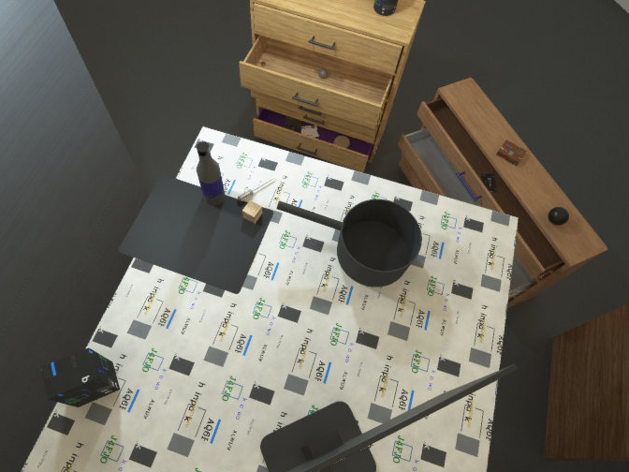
Quick one: depth of the box @ x=80, y=378 in metres?
0.92 meters.
Compare the block @ x=252, y=212 with the monitor @ x=345, y=471: which one is closer to the camera?
The monitor.
Is pixel x=403, y=178 farther from the camera than pixel x=347, y=417?
Yep.
